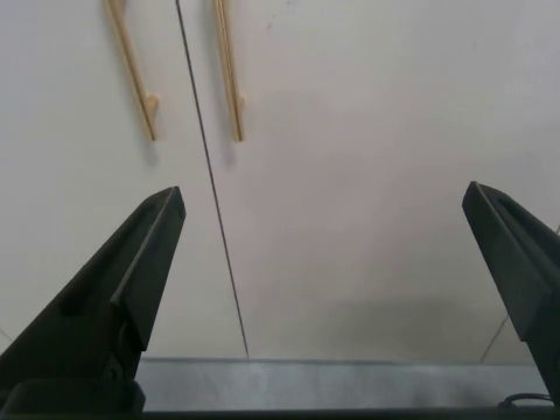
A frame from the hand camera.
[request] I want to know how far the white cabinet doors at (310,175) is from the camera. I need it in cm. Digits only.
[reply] 40
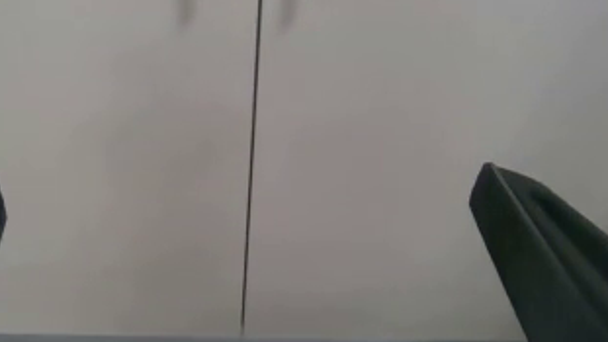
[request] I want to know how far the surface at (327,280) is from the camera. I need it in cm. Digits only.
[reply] 76
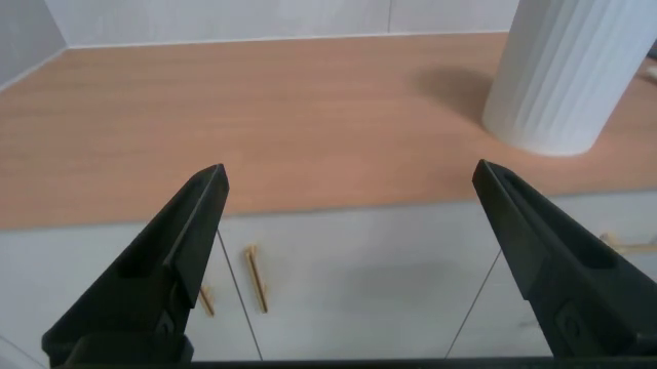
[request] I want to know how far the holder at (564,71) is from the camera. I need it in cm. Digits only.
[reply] 38
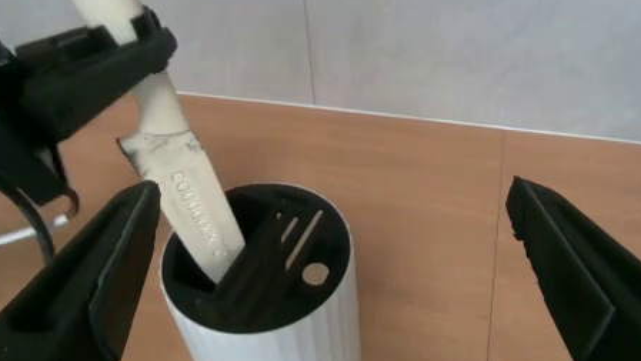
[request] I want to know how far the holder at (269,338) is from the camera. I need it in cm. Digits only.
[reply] 32
